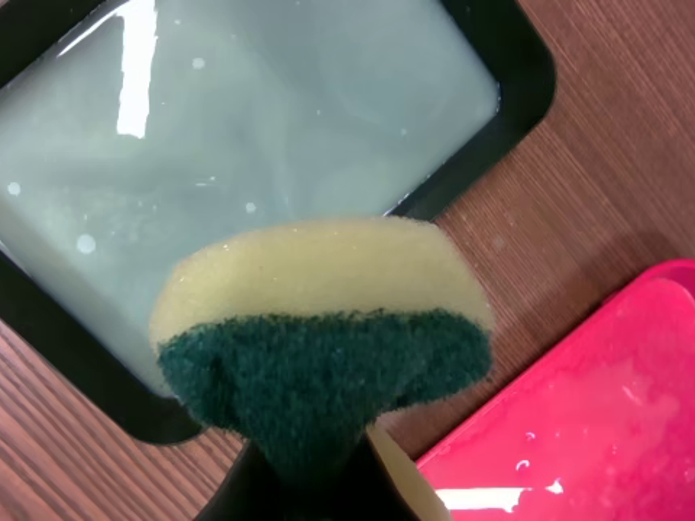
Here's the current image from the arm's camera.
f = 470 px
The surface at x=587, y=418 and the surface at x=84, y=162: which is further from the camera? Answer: surface at x=587, y=418
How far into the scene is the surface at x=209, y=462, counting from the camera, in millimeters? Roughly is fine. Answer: 260
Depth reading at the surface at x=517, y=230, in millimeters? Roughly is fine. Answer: 289
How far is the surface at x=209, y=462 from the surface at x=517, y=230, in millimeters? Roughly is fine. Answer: 225
